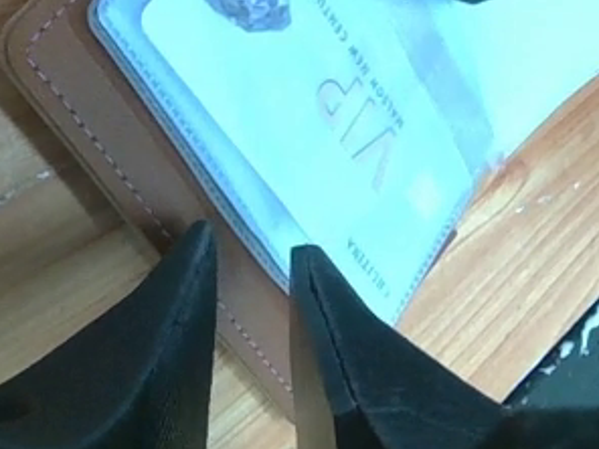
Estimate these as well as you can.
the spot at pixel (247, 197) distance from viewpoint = 15.1 cm
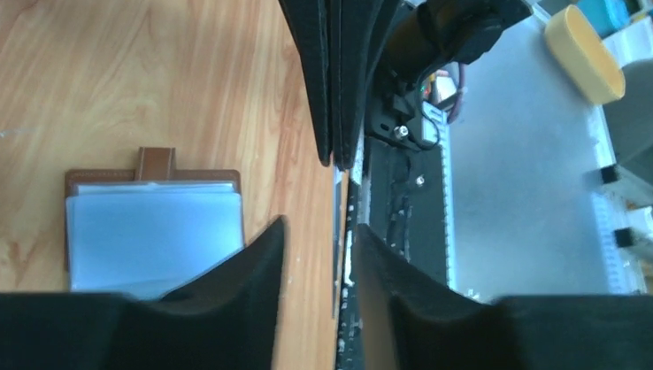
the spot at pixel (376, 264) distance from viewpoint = 9.8 cm
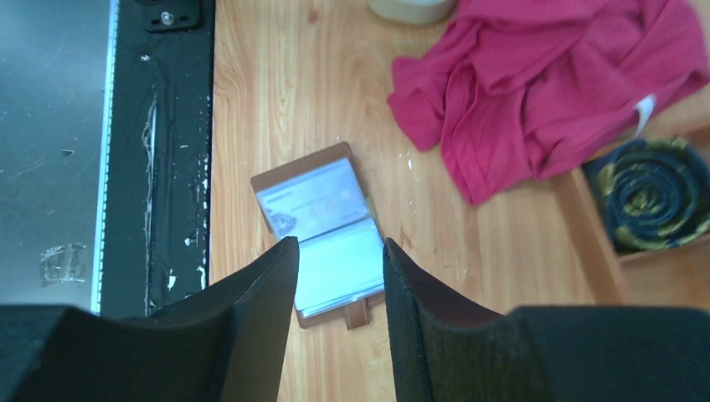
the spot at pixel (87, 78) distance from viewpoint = 41.9 cm
